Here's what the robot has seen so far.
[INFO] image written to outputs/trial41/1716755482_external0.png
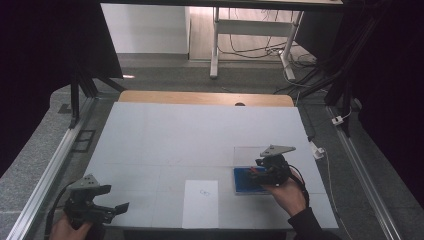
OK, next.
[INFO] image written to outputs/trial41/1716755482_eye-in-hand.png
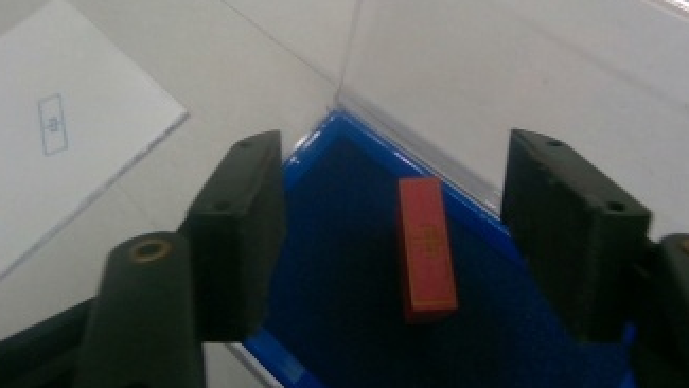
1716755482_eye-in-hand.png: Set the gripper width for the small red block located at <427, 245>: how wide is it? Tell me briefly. To grasp the small red block located at <427, 245>, the gripper must open about 1.3 cm.
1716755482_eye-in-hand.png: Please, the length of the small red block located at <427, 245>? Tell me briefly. Lengthwise, the small red block located at <427, 245> comes in at around 3.9 cm.
